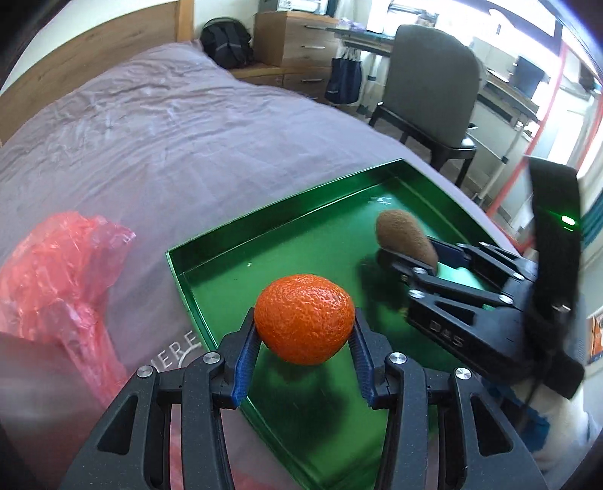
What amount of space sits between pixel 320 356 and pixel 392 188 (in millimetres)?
250

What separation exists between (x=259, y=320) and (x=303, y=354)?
24mm

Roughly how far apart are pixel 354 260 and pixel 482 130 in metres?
1.510

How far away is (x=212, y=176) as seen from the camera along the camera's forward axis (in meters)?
0.254

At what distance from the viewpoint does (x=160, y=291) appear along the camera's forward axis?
174 mm

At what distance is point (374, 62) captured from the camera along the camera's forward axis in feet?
3.772

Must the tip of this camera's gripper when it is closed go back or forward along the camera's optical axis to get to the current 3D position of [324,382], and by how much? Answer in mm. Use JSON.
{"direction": "forward", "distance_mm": 20}

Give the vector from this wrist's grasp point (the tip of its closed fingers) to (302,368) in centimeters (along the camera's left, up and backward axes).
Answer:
(0.0, -4.8, -2.4)

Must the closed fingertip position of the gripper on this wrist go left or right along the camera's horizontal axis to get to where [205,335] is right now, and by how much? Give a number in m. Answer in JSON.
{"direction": "left", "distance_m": 0.067}

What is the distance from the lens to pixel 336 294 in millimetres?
99

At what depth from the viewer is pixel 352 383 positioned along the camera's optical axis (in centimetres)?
15.1

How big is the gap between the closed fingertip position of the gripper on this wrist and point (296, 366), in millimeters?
52

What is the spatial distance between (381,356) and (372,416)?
0.346 ft

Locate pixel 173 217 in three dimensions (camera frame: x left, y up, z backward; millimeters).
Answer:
(136, 40, -215)

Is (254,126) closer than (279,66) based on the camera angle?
Yes

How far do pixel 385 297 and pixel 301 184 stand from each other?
0.156 meters

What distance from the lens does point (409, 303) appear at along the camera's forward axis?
0.376ft

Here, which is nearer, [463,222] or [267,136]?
[463,222]

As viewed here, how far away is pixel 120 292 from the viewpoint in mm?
164

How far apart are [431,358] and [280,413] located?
0.426ft

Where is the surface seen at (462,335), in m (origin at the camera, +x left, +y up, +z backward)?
(-0.077, -0.039, -0.087)

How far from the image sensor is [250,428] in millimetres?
127

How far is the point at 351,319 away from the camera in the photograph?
9.8 cm

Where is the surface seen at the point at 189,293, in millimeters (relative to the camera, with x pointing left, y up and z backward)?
(93, -31, -173)

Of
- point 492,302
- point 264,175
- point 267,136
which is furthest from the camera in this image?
point 267,136

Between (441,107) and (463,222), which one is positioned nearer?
(463,222)

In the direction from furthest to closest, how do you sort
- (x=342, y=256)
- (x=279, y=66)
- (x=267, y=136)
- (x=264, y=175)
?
(x=279, y=66)
(x=267, y=136)
(x=264, y=175)
(x=342, y=256)
